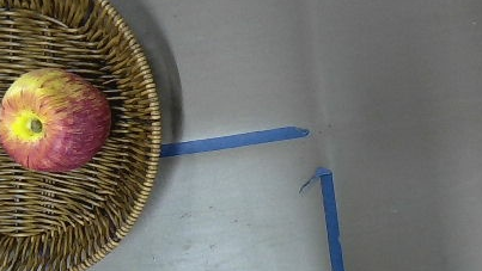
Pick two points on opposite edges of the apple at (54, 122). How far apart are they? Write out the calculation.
Actual span: about 7.2 cm
Edges: (54, 68), (54, 171)
Apparent span = 171 - 68 = 103 px
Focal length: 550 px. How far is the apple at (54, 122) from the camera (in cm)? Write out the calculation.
Distance from the camera = focal length * actual span / apparent span = 550 * 7.2 / 103 = 38.4 cm
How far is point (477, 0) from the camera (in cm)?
41.7
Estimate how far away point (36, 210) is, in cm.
43.8
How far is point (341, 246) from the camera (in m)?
0.44
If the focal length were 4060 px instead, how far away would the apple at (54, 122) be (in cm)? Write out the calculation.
Distance from the camera = focal length * actual span / apparent span = 4060 * 7.2 / 103 = 283.8 cm
